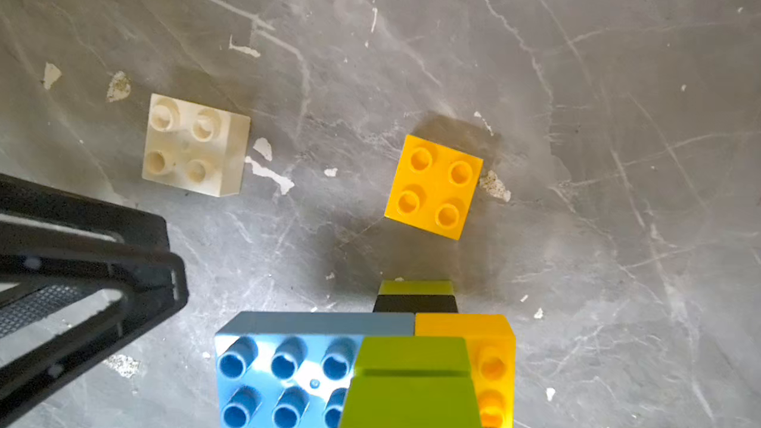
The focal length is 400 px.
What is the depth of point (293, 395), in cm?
12.9
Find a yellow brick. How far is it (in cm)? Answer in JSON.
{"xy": [436, 174], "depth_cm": 15.7}
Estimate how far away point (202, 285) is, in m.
0.19
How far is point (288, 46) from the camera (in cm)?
17.0
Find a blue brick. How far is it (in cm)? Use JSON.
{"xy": [285, 356], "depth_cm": 12.9}
